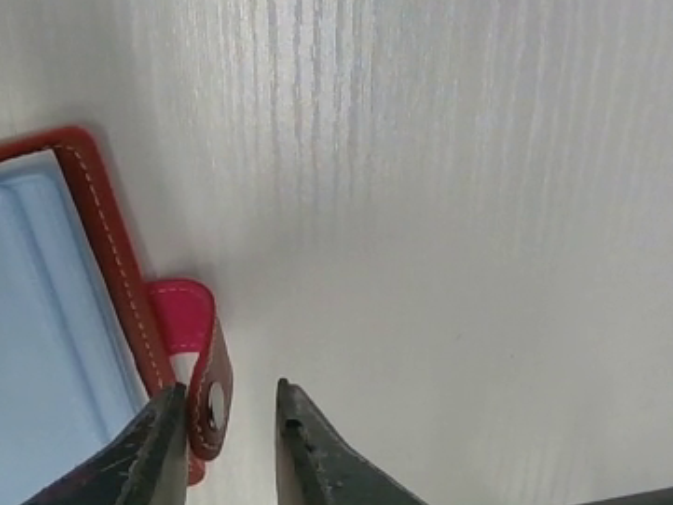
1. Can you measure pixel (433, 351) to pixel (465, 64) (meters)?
Looks like 0.08 m.
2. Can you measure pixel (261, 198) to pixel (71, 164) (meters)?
Looks like 0.04 m.
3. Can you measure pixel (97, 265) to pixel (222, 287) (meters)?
Looks like 0.03 m.
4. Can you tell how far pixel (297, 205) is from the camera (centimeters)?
It's roughly 17 cm from the lens.
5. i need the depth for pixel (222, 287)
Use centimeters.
Maybe 18 cm.
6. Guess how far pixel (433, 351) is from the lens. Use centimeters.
Maybe 20 cm.
